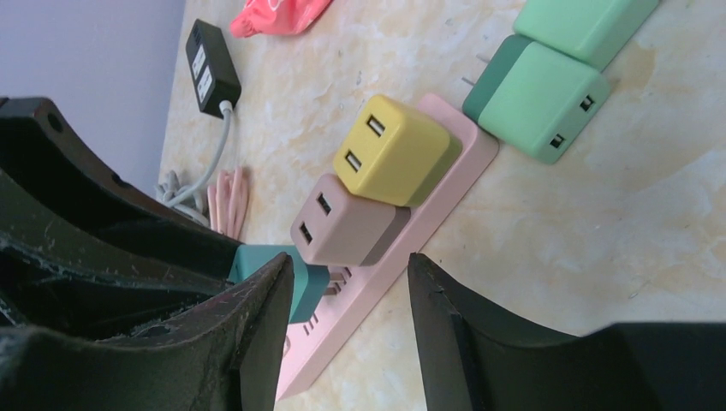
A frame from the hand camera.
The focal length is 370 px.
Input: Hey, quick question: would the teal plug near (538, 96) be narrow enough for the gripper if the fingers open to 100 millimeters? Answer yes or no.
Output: Yes.
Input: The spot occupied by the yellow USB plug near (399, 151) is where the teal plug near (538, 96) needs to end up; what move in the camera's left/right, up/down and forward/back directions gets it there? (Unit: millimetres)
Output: 57 left, then 23 down, then 1 back
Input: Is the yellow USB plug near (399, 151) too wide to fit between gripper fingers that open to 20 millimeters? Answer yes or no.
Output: Yes.
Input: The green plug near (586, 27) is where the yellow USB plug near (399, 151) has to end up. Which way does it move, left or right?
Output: right
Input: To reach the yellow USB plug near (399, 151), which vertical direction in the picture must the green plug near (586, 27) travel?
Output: down
